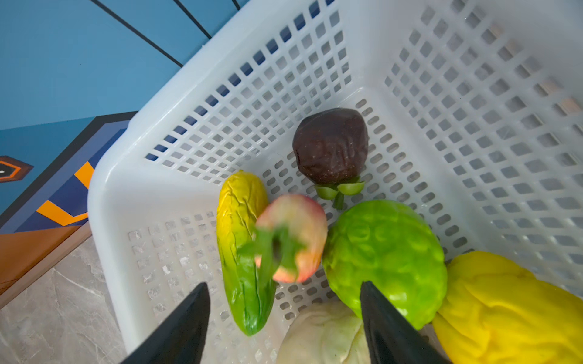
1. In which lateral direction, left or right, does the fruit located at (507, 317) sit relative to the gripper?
The answer is right.
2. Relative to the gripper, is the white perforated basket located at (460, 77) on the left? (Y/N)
N
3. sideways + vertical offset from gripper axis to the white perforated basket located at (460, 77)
Go 10.2 cm right and 8.2 cm up.
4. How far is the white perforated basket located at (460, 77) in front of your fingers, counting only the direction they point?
Roughly 6.5 cm.
